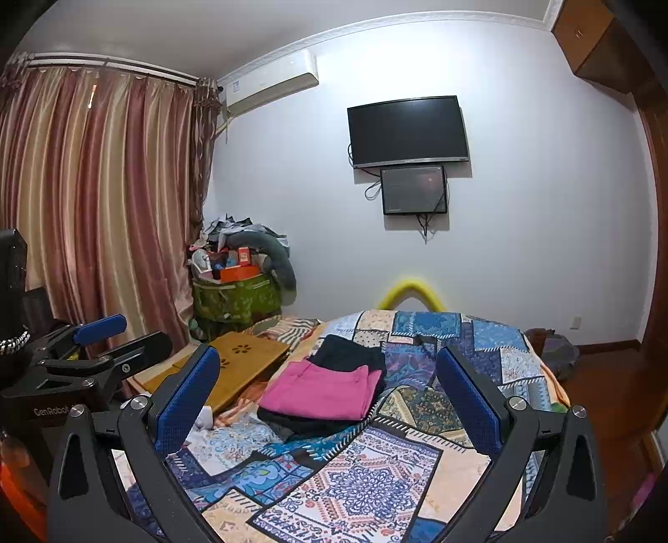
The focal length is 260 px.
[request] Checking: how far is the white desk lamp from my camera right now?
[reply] I don't see any white desk lamp in this image.
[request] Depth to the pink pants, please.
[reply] Approximately 51.7 cm.
